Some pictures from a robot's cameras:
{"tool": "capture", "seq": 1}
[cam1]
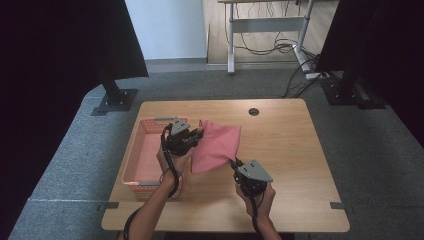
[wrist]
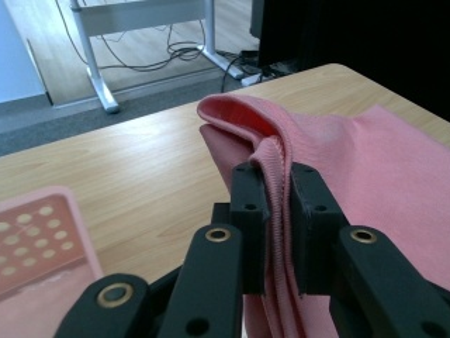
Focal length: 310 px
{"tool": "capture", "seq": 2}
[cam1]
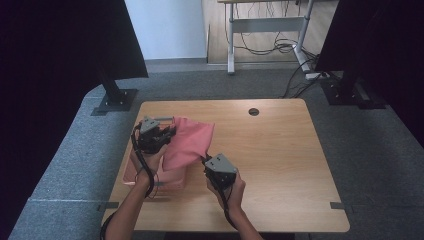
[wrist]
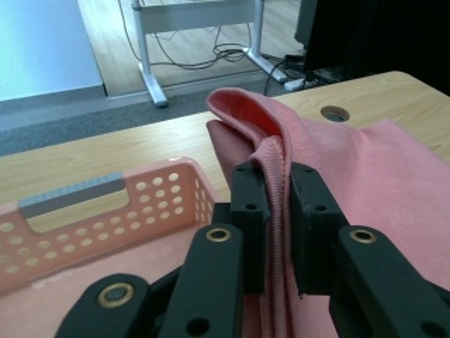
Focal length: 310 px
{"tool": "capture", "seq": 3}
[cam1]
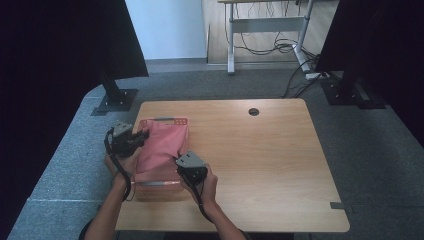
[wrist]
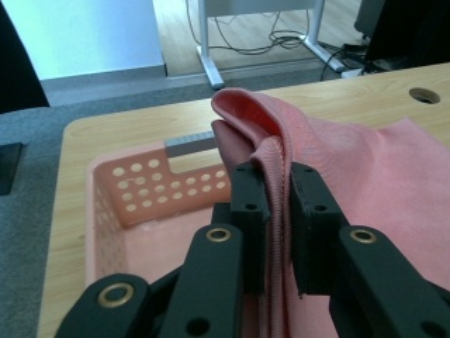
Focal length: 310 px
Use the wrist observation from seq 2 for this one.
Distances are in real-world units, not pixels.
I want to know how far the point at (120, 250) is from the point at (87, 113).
Approximately 5.0 feet.

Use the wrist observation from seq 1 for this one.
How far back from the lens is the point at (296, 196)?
Approximately 0.3 feet.

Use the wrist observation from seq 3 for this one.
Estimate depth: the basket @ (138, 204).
Approximately 1.0 feet.

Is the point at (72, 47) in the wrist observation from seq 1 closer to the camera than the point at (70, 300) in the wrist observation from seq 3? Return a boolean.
False

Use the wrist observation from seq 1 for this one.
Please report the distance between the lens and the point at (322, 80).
Approximately 1.8 feet.

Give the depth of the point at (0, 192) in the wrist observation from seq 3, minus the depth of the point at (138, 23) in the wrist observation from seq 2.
-1.5 feet.

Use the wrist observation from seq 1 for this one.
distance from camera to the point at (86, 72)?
Approximately 6.2 feet.

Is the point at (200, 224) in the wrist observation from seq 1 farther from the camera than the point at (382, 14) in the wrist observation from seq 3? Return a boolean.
False

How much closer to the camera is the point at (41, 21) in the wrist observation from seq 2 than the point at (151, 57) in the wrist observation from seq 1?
2.2 feet.

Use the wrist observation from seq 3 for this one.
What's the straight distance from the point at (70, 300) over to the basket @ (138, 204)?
Approximately 0.3 feet.

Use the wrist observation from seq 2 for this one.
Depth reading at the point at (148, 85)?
Approximately 5.8 feet.

